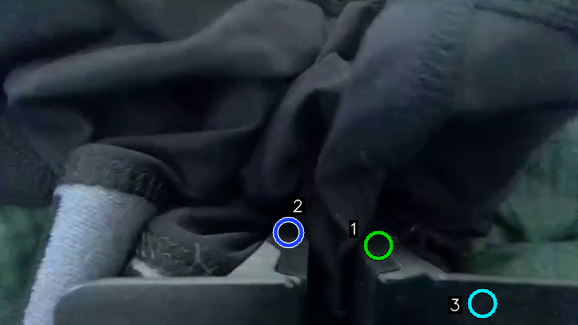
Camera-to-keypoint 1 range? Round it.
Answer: 7 centimeters
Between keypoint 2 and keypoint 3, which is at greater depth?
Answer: keypoint 2
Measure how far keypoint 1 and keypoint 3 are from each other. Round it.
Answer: 4 centimeters
